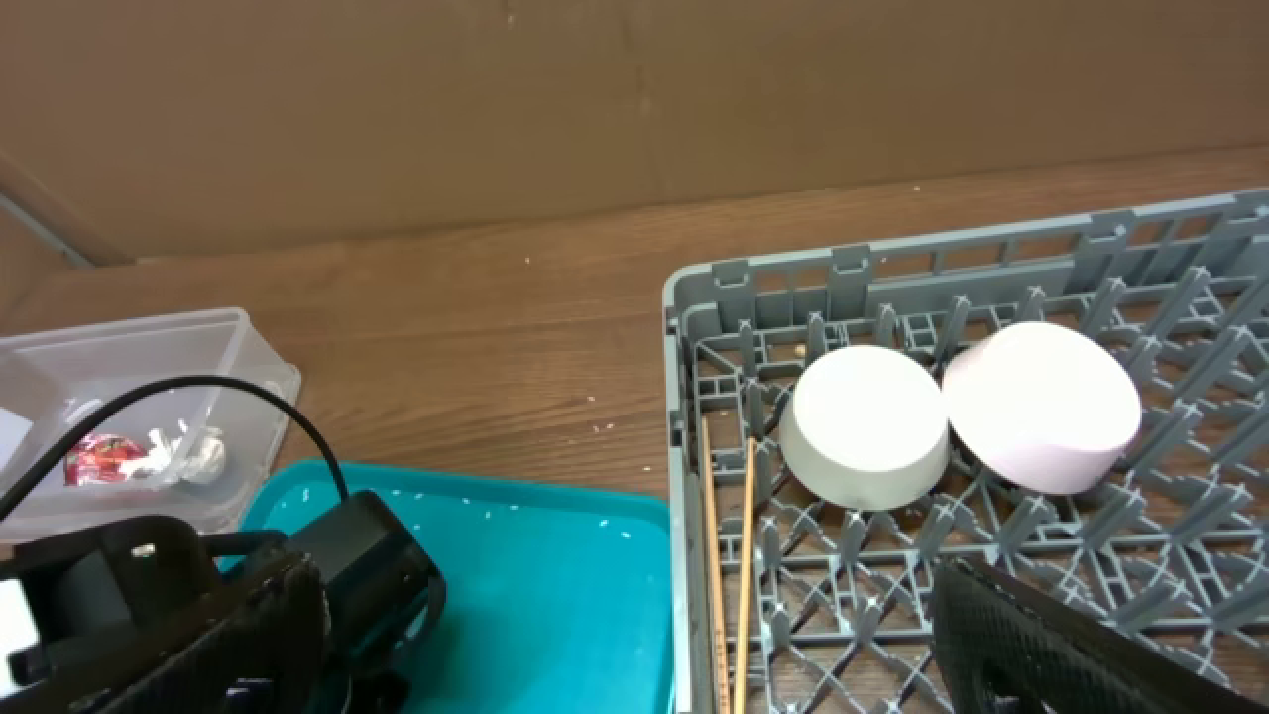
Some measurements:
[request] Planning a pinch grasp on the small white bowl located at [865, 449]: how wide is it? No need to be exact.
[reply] It measures about 0.11 meters.
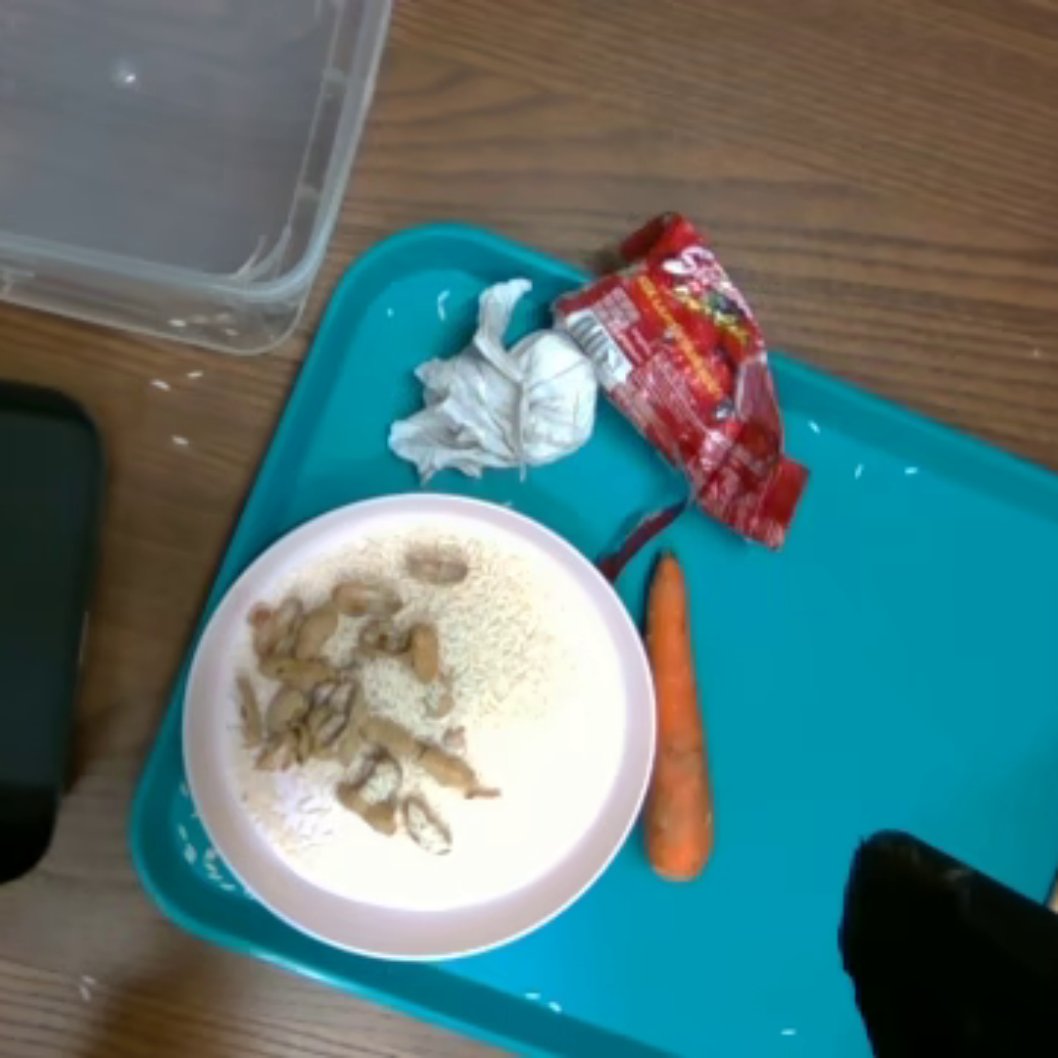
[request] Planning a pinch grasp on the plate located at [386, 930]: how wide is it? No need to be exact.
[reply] It measures about 0.19 meters.
